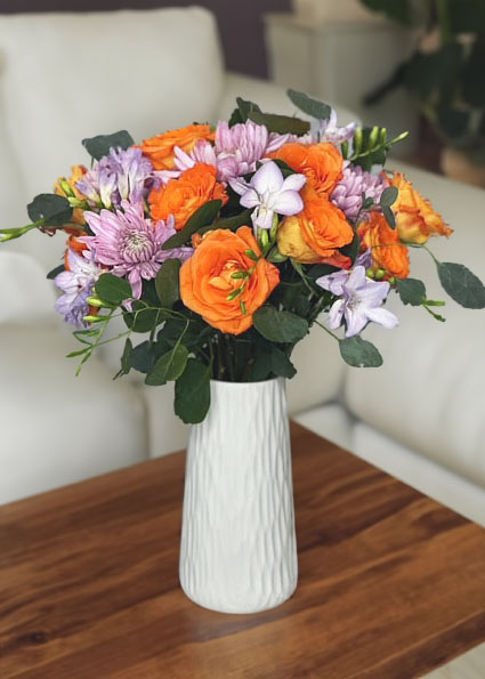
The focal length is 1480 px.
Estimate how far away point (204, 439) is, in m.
1.272
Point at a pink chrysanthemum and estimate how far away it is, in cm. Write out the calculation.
Position in the image: (131, 243)
Edges: (85, 216), (184, 259)
Span in the image = sqrt((184 - 85)^2 + (259 - 216)^2) = 108 px
Real span: about 8.6 cm
Depth = focal length * real span / span in the image = 1480 * 8.6 / 108 = 117.9 cm
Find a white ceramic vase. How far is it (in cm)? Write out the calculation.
Position in the image: (239, 502)
Edges: (234, 612), (245, 384)
Span in the image = sqrt((245 - 234)^2 + (612 - 384)^2) = 228 px
Real span: about 19.7 cm
Depth = focal length * real span / span in the image = 1480 * 19.7 / 228 = 127.9 cm
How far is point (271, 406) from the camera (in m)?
1.258
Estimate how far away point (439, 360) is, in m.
1.808
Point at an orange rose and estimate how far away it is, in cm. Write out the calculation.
Position in the image: (227, 280)
Edges: (223, 331), (231, 232)
Span in the image = sqrt((231 - 223)^2 + (331 - 232)^2) = 99 px
Real span: about 7.7 cm
Depth = focal length * real span / span in the image = 1480 * 7.7 / 99 = 115.1 cm
